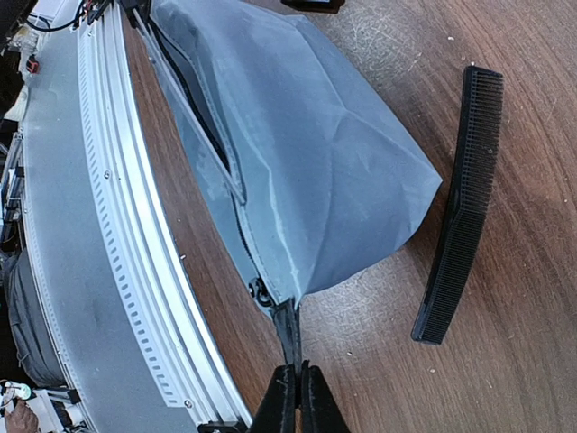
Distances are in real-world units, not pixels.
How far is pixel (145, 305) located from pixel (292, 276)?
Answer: Best guess: 26.2 centimeters.
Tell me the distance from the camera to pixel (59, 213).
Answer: Depth: 41.0 centimeters.
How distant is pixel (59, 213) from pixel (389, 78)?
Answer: Close to 51.6 centimeters.
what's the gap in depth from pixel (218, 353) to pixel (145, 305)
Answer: About 4.4 centimeters.
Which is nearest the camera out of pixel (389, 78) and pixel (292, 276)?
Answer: The nearer one is pixel (292, 276).
